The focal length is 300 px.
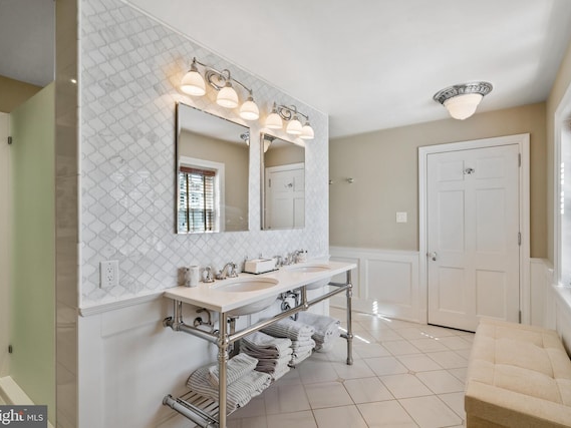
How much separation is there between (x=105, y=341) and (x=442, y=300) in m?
3.28

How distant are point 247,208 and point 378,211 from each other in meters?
2.10

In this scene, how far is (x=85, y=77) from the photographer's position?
1.46m

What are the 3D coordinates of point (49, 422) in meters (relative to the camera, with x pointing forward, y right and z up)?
(1.77, -1.33, -1.18)

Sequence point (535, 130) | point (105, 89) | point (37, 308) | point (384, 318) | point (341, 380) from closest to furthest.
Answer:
point (105, 89) < point (37, 308) < point (341, 380) < point (535, 130) < point (384, 318)

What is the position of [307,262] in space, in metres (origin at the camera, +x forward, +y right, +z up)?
(2.80, 0.21, -0.45)

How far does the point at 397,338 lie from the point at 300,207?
1.73 m

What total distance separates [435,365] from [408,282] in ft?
3.82

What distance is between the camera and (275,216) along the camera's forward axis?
8.50ft

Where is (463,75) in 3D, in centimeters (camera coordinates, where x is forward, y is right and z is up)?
(231, 140, 109)

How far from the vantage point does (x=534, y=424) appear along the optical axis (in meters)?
1.18

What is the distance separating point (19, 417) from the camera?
1.76m

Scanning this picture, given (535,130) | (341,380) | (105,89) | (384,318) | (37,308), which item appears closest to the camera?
(105,89)

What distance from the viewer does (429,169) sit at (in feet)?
11.3

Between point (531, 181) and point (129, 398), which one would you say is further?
point (531, 181)

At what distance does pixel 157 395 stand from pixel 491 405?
1.68 m

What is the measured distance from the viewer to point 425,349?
9.38 feet

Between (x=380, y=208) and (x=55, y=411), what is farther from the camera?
(x=380, y=208)

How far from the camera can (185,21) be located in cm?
174

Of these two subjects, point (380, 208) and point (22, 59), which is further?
point (380, 208)

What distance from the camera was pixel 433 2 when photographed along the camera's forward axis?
1.53 meters

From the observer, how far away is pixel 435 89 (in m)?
2.57

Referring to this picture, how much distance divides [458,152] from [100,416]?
3.70 meters
